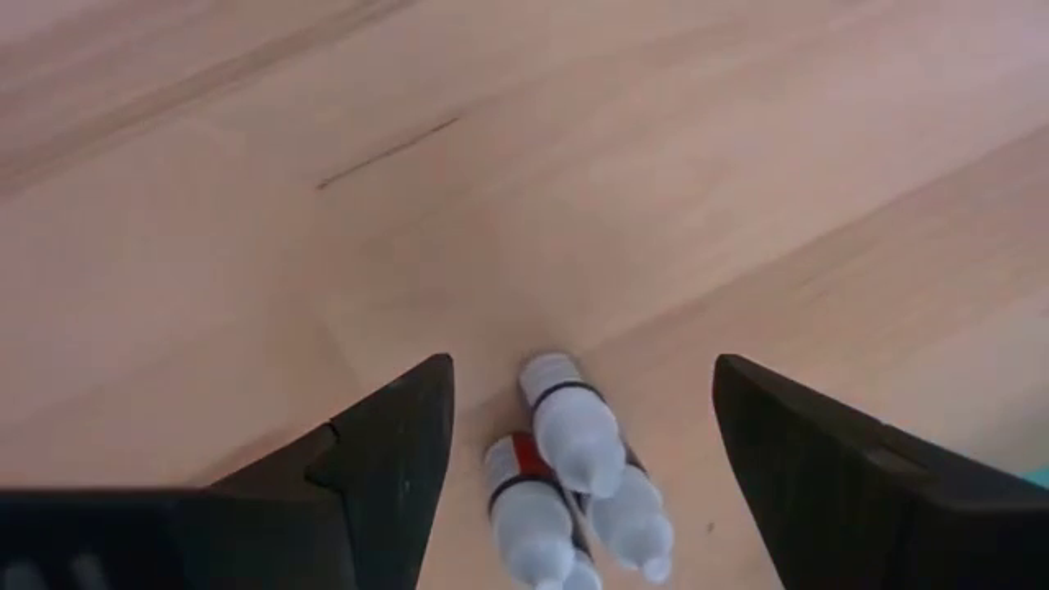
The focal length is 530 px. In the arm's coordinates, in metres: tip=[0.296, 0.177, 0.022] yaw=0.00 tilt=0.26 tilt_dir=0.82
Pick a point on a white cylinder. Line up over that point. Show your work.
White cylinder: at (530, 510)
Going straight down, the gripper lands at: (567, 375)
Error right in the picture ~ -0.009 m
Error up in the picture ~ -0.027 m
Picture right, in the arm's axes = (cos(yaw), sin(yaw)) = (cos(0.00), sin(0.00)) = (1.000, 0.000)
Picture up, in the arm's axes = (-sin(yaw), cos(yaw)) = (0.000, 1.000)
Move = error right * picture right + error up * picture up = -0.009 * (1.000, 0.000) + (-0.027) * (0.000, 1.000) = (-0.009, -0.027) m
New position = tip + move = (0.296, 0.177) + (-0.009, -0.027) = (0.287, 0.150) m
Length of the move = sqrt((-0.009)**2 + (-0.027)**2) = 0.028 m
Lined up before moving (within 0.02 m)? 0.028 >= 0.02, so no
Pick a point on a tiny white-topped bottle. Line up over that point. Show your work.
Tiny white-topped bottle: at (574, 418)
Going straight down, the gripper lands at: (567, 375)
Error right in the picture ~ -0.001 m
Error up in the picture ~ -0.006 m
Picture right, in the arm's axes = (cos(yaw), sin(yaw)) = (cos(0.00), sin(0.00)) = (1.000, 0.000)
Picture up, in the arm's axes = (-sin(yaw), cos(yaw)) = (0.000, 1.000)
Move = error right * picture right + error up * picture up = -0.001 * (1.000, 0.000) + (-0.006) * (0.000, 1.000) = (-0.001, -0.006) m
New position = tip + move = (0.296, 0.177) + (-0.001, -0.006) = (0.295, 0.171) m
Length of the move = sqrt((-0.001)**2 + (-0.006)**2) = 0.006 m
Lined up before moving (within 0.02 m)? 0.006 < 0.02, so yes
